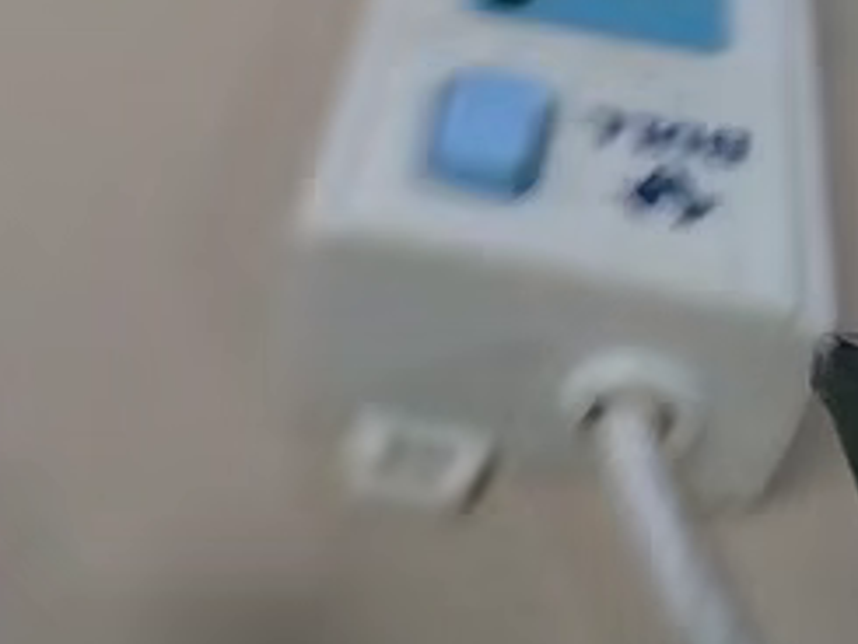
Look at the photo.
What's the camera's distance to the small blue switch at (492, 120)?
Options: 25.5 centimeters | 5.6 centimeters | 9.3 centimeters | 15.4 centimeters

15.4 centimeters

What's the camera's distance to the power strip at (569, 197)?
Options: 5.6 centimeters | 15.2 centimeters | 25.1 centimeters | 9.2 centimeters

15.2 centimeters

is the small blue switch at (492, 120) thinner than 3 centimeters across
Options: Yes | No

Yes

